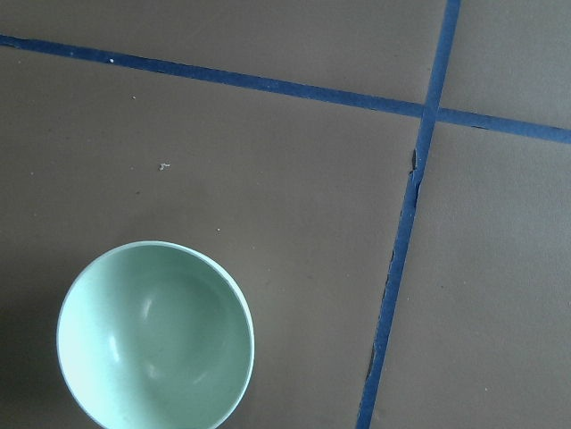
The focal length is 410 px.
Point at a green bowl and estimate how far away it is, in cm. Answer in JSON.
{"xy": [155, 331], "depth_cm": 31.2}
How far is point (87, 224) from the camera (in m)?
0.330
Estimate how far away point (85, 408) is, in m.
0.273
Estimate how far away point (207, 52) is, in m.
0.318
